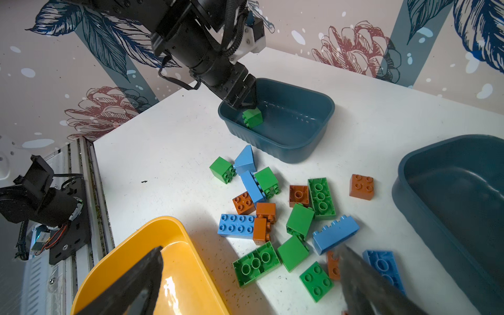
Input: As seen in the frame, should the blue brick at (335, 233) be carried up or down to reach the yellow tray at (189, 294)?
Output: Down.
Input: To get the blue brick at (335, 233) over to the yellow tray at (189, 294), would it have to go right or left in the image?
Output: Left.
Input: To get to the brown square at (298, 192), must the yellow tray at (189, 294) move right or left in the picture?
Output: Right.
Input: Which direction in the image, down or up, should the yellow tray at (189, 294) be moved toward the brown square?
Output: Up.
